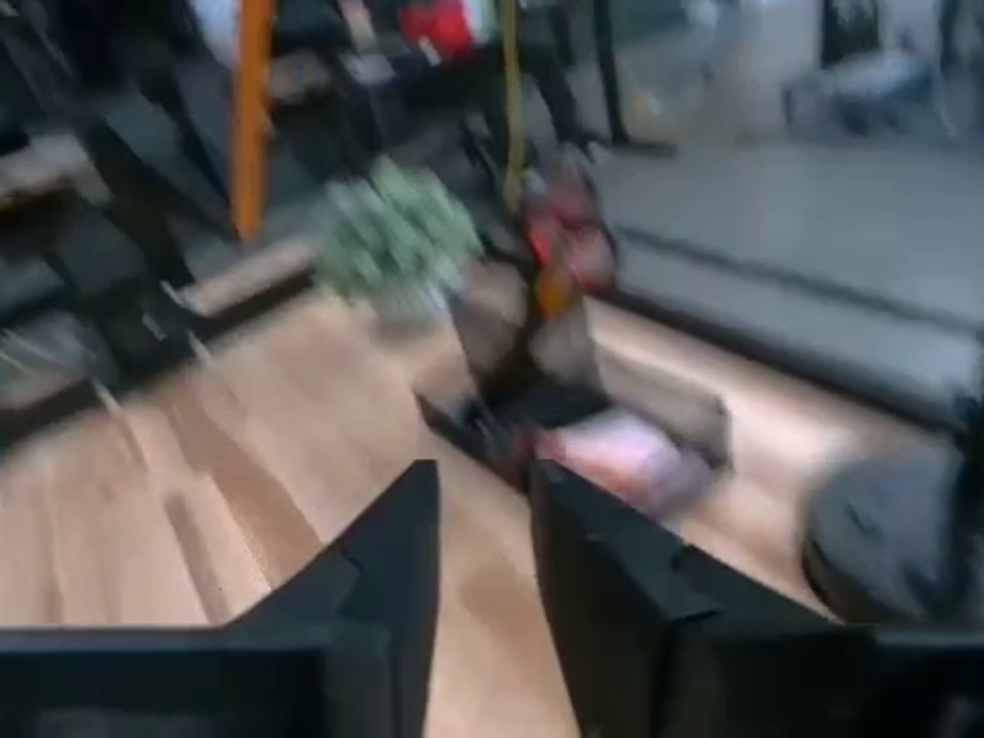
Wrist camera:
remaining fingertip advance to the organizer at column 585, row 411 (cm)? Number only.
32.9
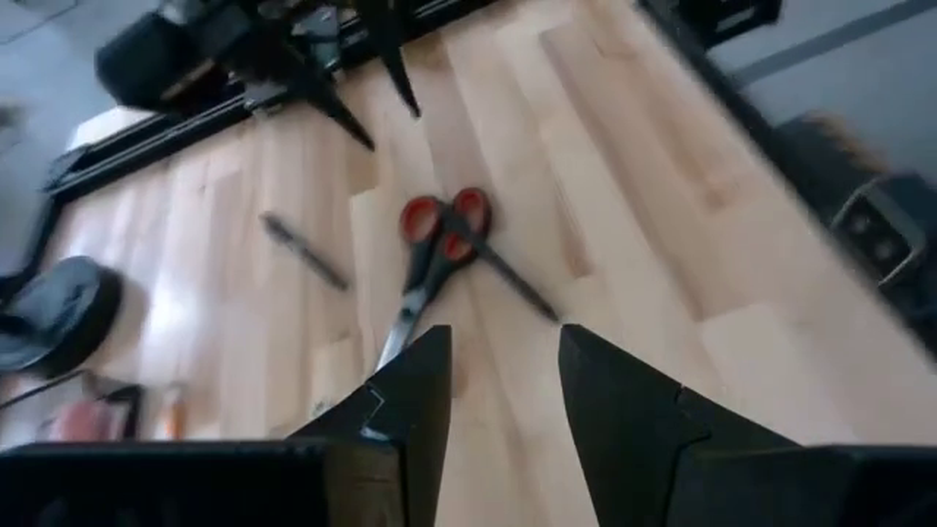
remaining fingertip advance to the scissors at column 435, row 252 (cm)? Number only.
26.1
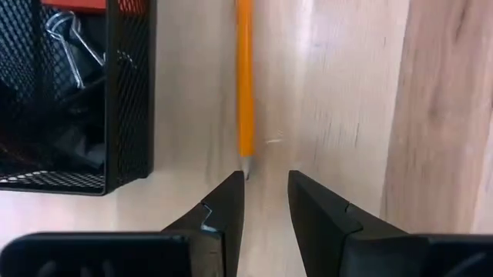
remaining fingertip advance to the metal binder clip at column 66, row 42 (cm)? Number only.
2.8
